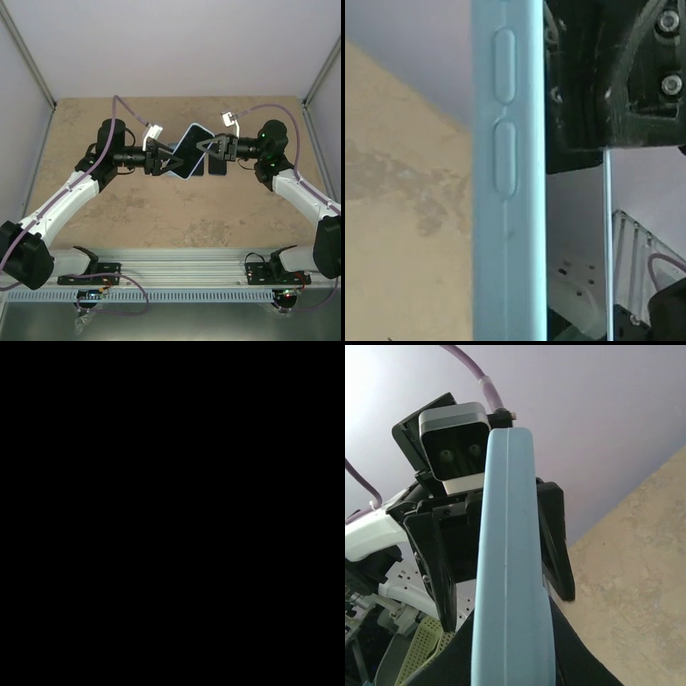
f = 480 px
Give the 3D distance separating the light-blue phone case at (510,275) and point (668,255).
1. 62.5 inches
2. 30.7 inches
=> 2
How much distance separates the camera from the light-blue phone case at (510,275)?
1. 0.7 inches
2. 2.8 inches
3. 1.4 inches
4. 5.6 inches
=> 2
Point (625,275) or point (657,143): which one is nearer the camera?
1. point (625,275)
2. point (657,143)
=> 2
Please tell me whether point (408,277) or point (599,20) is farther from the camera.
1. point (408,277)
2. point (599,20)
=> 1
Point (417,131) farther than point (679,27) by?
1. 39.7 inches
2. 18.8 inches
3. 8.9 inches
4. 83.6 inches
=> 2
